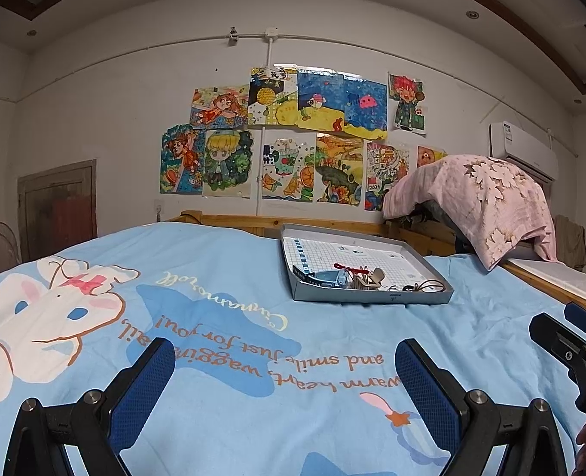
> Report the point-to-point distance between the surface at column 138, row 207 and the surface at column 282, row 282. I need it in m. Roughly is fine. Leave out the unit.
1.2
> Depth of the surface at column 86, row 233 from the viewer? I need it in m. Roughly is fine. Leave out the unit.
1.3
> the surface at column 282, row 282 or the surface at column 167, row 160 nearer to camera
surface at column 282, row 282
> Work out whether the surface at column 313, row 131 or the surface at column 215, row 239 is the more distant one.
surface at column 313, row 131
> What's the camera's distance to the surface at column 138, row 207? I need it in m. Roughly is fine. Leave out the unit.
1.3
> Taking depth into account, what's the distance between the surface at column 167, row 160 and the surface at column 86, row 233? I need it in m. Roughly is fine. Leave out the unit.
0.7
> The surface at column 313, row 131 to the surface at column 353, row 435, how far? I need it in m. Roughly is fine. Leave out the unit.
1.3
